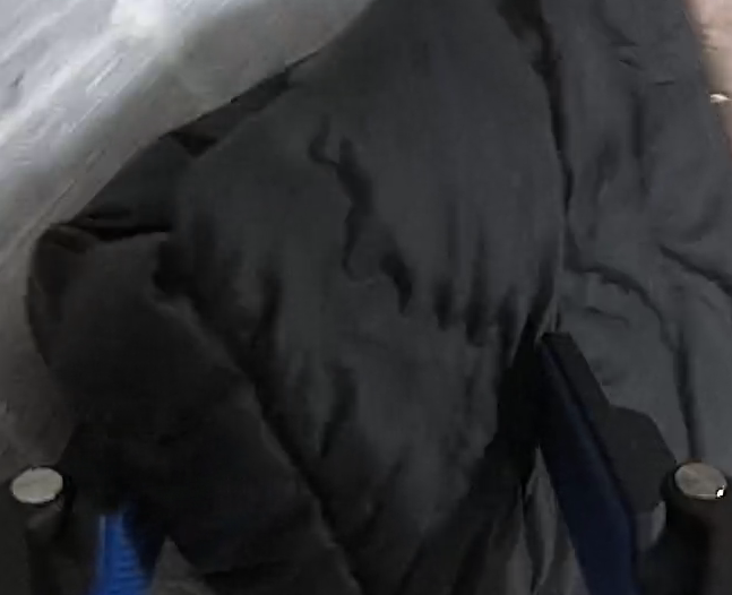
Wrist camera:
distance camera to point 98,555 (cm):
7
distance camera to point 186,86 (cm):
13
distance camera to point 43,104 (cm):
10
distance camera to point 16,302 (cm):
10
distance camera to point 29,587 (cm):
6
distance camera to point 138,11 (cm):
12
